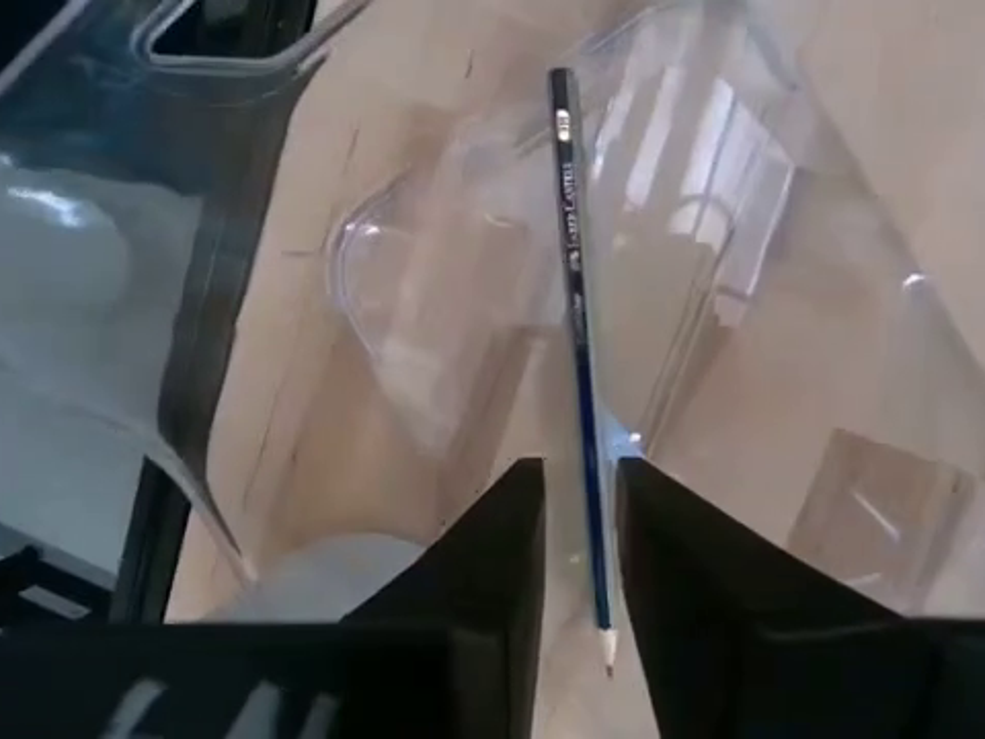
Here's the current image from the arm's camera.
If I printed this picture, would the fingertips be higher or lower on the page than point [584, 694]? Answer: The fingertips are higher in the picture.
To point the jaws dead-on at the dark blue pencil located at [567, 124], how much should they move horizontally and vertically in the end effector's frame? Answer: It's 0.2 cm to the right and 5.4 cm up in the gripper's frame.
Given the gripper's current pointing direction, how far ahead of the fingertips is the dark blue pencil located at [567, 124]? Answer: 10.8 cm more.
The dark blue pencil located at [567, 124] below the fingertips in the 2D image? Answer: No.
